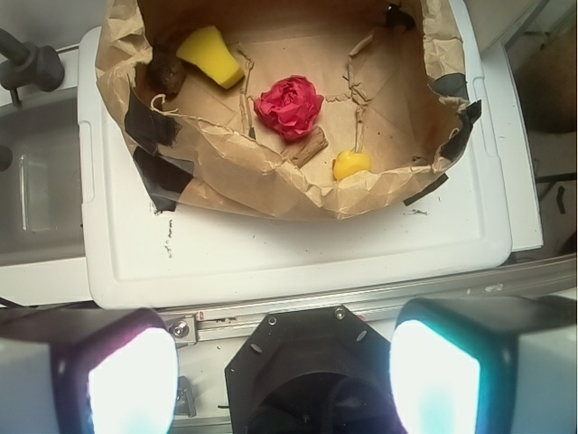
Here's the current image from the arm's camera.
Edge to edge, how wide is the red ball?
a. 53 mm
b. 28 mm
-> a. 53 mm
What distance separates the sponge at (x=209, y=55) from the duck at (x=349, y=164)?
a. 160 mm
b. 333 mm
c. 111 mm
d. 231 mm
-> a. 160 mm
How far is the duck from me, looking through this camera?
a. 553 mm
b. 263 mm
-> b. 263 mm
